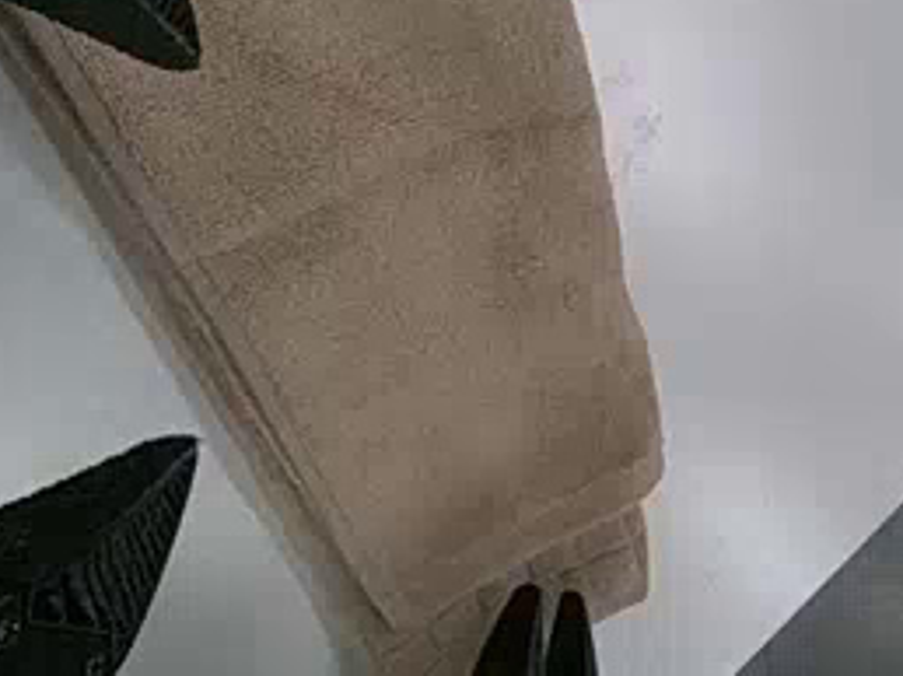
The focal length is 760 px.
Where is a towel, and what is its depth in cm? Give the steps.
Pixel: (418, 239)
Edges: (137, 290), (610, 193)
Span in the image = sqrt((610 - 137)**2 + (290 - 193)**2) = 483 px
Real span ~ 18.2 cm
Depth = focal length * real span / span in the image = 760 * 18.2 / 483 = 28.6 cm
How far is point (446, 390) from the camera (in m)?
0.317
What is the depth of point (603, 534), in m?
0.403
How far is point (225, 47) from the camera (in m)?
0.227
